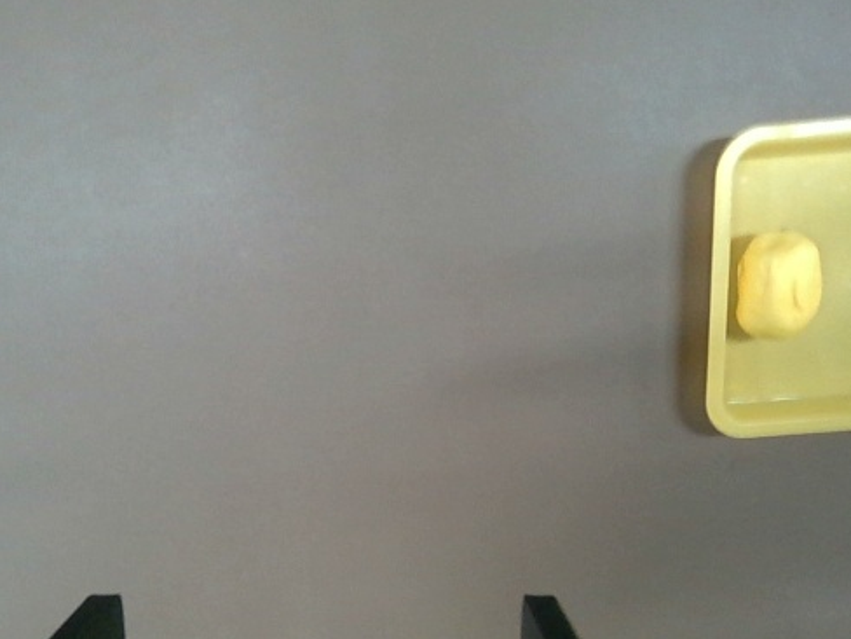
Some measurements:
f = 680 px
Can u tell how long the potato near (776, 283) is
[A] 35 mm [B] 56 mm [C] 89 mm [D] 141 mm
[C] 89 mm
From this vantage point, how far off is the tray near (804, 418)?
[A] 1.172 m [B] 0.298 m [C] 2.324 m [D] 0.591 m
[D] 0.591 m
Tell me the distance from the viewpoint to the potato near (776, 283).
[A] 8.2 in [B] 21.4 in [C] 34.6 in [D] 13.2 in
[B] 21.4 in
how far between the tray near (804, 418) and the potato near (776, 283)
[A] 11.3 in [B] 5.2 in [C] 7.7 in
[B] 5.2 in
